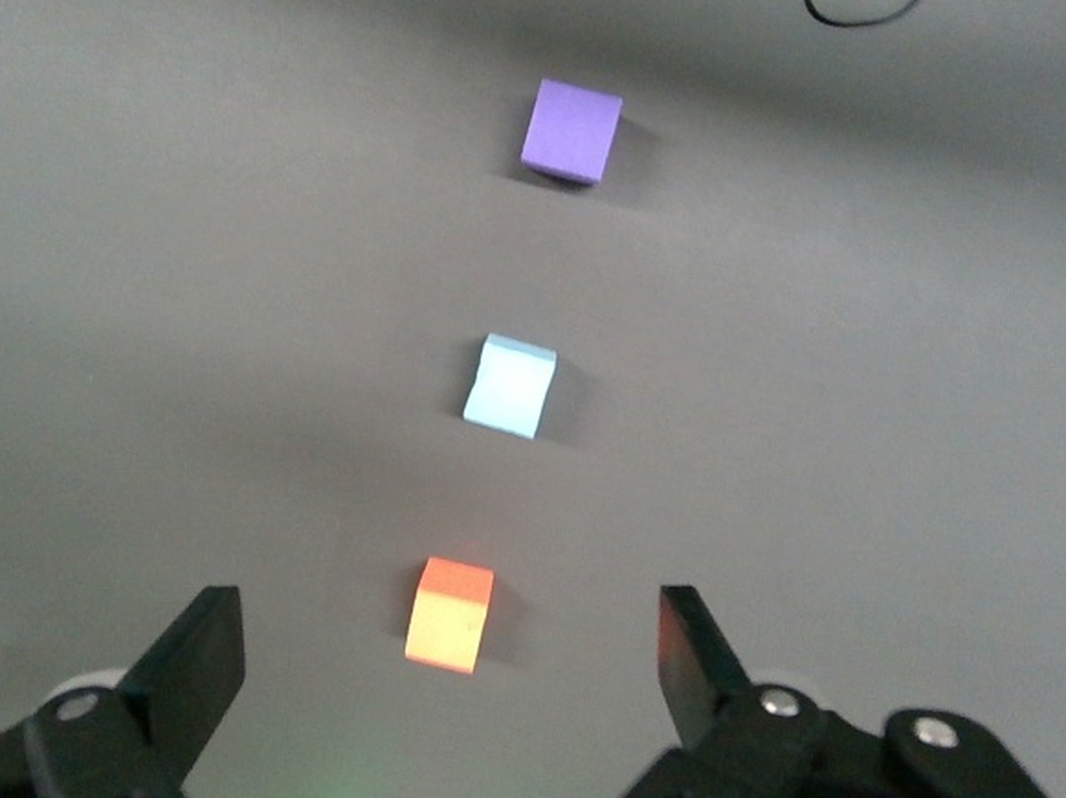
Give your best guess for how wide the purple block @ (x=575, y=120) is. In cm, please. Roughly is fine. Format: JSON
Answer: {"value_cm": 6}
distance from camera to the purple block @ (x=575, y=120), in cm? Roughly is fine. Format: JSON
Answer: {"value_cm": 52}
